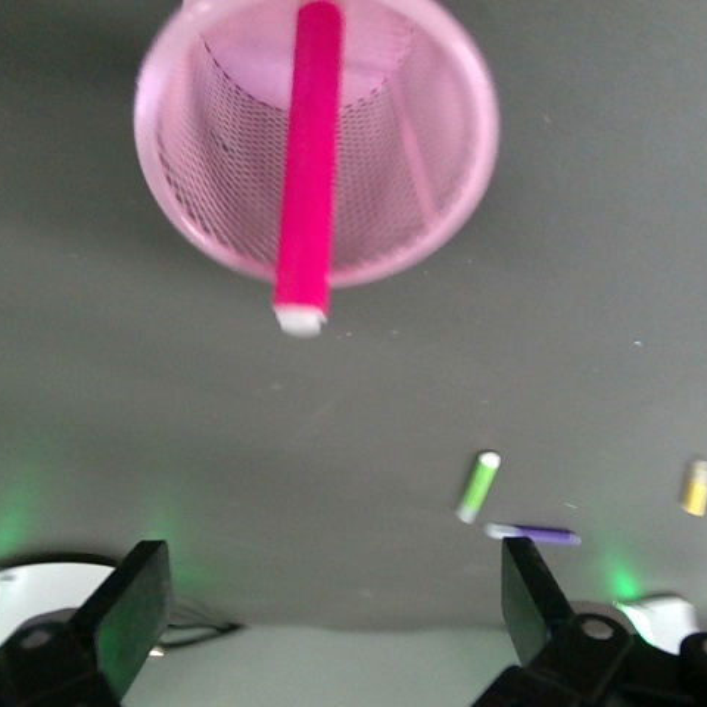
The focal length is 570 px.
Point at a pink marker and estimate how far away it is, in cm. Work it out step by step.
Pixel: (307, 161)
Endpoints: (285, 166), (336, 170)
Span in pixels = √((336 - 285)² + (170 - 166)²) = 51 px
Actual span ≈ 1.4 cm
Distance = focal length · actual span / span in pixels = 570 · 1.4 / 51 = 15.6 cm
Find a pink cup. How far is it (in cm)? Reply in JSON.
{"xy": [193, 161], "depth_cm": 16.9}
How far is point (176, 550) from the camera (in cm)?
58.3
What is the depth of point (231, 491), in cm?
49.4
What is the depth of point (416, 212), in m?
0.18
